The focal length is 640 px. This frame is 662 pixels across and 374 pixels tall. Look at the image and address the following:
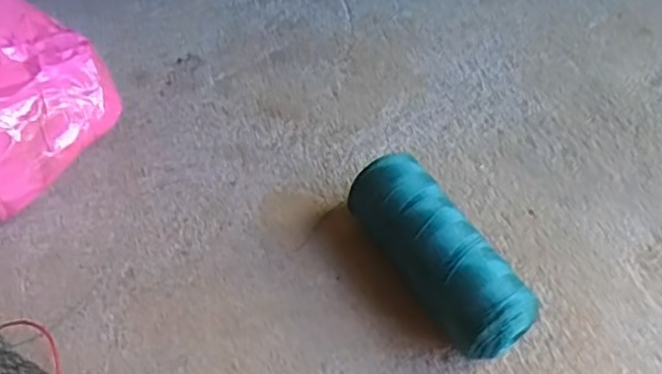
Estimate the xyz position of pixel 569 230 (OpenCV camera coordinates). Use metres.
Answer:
(0.200, 0.036, 0.534)

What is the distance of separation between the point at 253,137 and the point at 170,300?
0.577 feet

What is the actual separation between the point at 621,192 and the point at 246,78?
1.252 feet

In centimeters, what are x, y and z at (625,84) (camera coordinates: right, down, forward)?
(29.0, -10.0, 62.7)

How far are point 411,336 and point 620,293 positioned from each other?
0.169 meters

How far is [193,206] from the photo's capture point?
556 millimetres

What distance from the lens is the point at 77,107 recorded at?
55.5 cm

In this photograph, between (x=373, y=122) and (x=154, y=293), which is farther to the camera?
(x=373, y=122)

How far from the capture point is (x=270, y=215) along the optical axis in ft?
1.806

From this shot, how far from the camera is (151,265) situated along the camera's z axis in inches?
20.63

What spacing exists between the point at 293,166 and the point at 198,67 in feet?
0.608

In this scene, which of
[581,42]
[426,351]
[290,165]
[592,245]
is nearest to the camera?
[426,351]

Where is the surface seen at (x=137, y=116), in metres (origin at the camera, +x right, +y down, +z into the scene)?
(-0.192, -0.070, 0.637)

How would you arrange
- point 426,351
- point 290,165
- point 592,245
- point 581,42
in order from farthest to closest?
point 581,42
point 290,165
point 592,245
point 426,351

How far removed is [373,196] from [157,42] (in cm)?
34.6

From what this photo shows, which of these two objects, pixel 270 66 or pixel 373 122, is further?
pixel 270 66

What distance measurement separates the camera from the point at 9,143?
1.638ft

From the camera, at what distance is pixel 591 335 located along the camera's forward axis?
1.567 ft

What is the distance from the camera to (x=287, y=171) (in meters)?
0.580

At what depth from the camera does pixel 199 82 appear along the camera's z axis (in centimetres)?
65.9

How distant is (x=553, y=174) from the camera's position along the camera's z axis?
0.567m

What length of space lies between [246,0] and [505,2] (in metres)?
0.296
